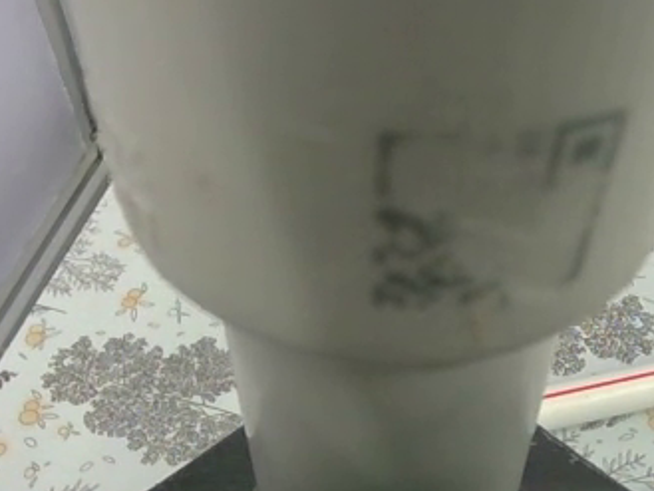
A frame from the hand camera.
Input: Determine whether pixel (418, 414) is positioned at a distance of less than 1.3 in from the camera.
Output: Nope
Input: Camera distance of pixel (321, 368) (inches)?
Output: The depth is 2.4 in.
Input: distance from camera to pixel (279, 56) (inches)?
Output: Maybe 1.8 in.
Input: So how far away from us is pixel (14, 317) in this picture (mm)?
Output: About 532 mm.
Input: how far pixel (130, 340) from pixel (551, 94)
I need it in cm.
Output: Around 47.7 cm, point to point.
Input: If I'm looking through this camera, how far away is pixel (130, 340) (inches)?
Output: Roughly 19.6 in from the viewpoint.
